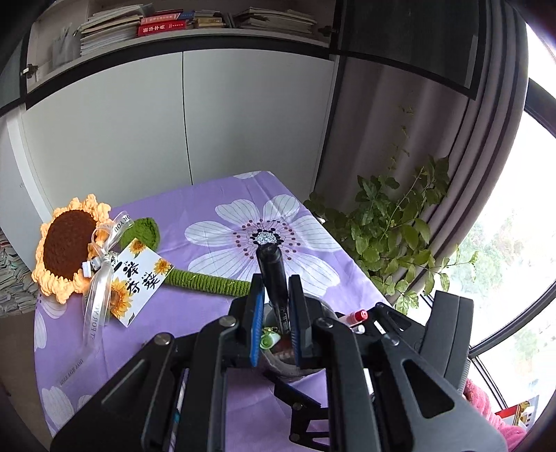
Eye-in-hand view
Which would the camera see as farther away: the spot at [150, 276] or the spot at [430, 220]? spot at [430, 220]
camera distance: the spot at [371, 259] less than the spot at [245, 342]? no
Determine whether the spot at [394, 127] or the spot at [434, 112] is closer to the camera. spot at [434, 112]
